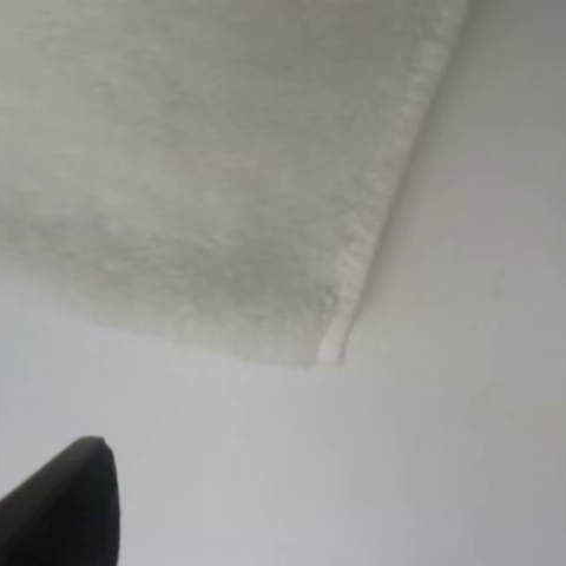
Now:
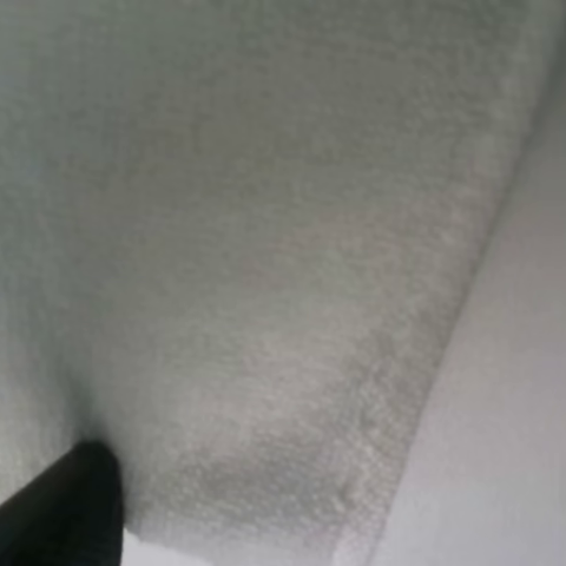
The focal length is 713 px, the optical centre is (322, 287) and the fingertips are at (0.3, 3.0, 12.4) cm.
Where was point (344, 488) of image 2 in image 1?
[331, 286]
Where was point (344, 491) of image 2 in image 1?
[331, 288]
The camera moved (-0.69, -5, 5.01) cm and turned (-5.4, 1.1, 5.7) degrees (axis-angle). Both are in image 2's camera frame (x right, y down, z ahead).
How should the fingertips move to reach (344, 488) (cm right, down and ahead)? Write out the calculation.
Match in image 1: (331, 286)
Lens distortion: small
Without the rotation = (331, 286) rotated by (5.4, -1.1, -5.7) degrees = (314, 218)
Shift in y = 218 - 488 = -270 px
Pixels from centre = 218 - 287 = -69 px
Depth = (focal length * move down - pixels from centre * move ahead) / shift = (713 * (-5) - (-69) * 5.01) / (-270) = (-3565 - (-345.69)) / (-270) = -3219.31 / (-270) = 11.9 cm
Right of the camera = (x - centre x) * depth / focal length = (344 - 322) * 11.9 / 713 = 0.4 cm
Down from the camera = (y - centre y) * depth / focal length = (488 - 287) * 11.9 / 713 = 3.4 cm
From the fingertips = (right, down, depth) - fingertips = (0.4, 3.4, 11.9) - (0.3, 3.0, 12.4) = (0.1, 0.4, -0.5) cm
Is that point where the fingertips would close? yes
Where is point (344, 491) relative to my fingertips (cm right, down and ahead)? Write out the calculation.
Match in image 1: (331, 288)
Lens distortion: small
Without the rotation = (331, 288) rotated by (5.4, -1.1, -5.7) degrees = (314, 220)
Shift in y = 220 - 491 = -271 px
Pixels from centre = 220 - 287 = -67 px
Depth = (focal length * move down - pixels from centre * move ahead) / shift = (713 * (-5) - (-67) * 5.01) / (-271) = (-3565 - (-335.67)) / (-271) = -3229.33 / (-271) = 11.9 cm
Right of the camera = (x - centre x) * depth / focal length = (344 - 322) * 11.9 / 713 = 0.4 cm
Down from the camera = (y - centre y) * depth / focal length = (491 - 287) * 11.9 / 713 = 3.4 cm
From the fingertips = (right, down, depth) - fingertips = (0.4, 3.4, 11.9) - (0.3, 3.0, 12.4) = (0.1, 0.4, -0.5) cm
Is that point where the fingertips would close? yes
